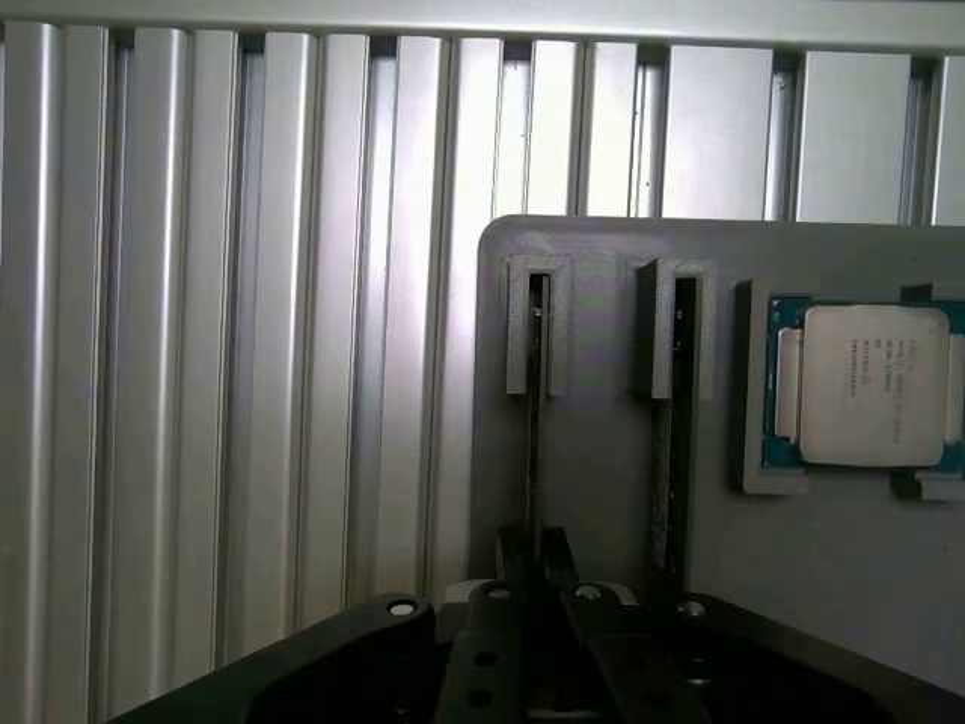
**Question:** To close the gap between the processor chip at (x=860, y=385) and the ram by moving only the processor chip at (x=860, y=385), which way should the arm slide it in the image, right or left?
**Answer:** Left.

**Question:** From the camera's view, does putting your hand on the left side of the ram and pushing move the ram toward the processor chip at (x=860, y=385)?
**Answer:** Yes.

